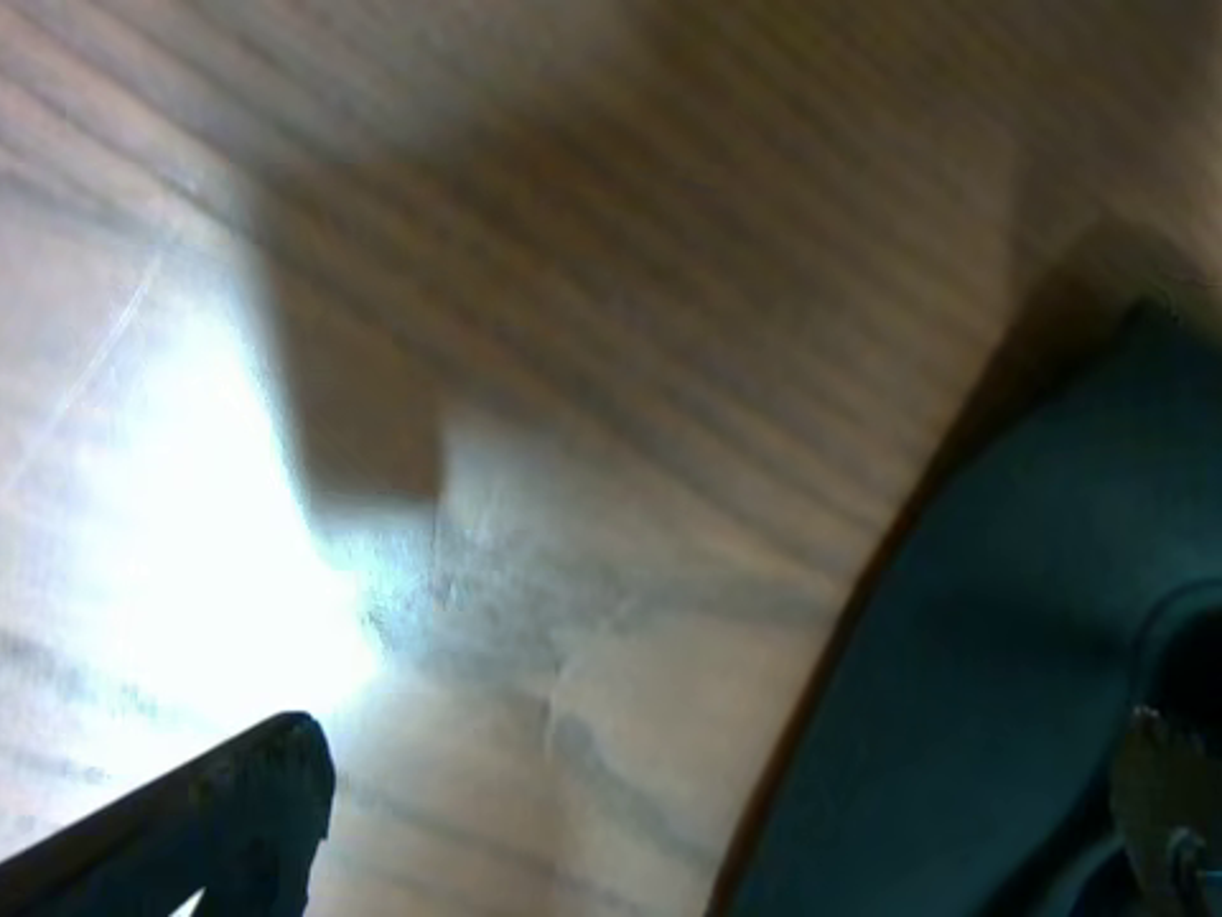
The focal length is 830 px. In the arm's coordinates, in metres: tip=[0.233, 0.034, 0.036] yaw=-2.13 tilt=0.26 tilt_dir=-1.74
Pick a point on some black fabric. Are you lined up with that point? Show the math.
Black fabric: pixel (1179, 551)
Where the gripper would land: (647, 557)
Error right in the image ~ 0.111 m
Error up in the image ~ -0.011 m
Image right, in the arm's axes = (cos(yaw), sin(yaw)) = (cos(-2.13), sin(-2.13)) = (-0.531, -0.848)
Image up, in the arm's axes = (-sin(yaw), cos(yaw)) = (0.848, -0.531)
Move = error right * image right + error up * image up = 0.111 * (-0.531, -0.848) + (-0.011) * (0.848, -0.531) = (-0.068, -0.088) m
Goal = tip + move = (0.233, 0.034) + (-0.068, -0.088) = (0.165, -0.054) m
Distance to move = sqrt((-0.068)**2 + (-0.088)**2) = 0.111 m
Lined up (within 0.02 m)? 0.111 >= 0.02, so no
